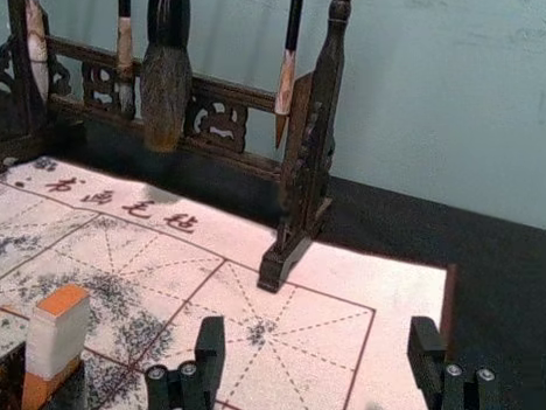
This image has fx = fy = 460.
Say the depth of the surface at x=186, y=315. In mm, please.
256
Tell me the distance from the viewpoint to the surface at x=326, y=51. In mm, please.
255
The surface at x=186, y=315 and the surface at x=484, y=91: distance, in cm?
28.5
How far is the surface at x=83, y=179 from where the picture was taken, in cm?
37.9
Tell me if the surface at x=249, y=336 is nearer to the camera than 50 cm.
Yes
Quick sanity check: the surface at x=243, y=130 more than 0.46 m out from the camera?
No
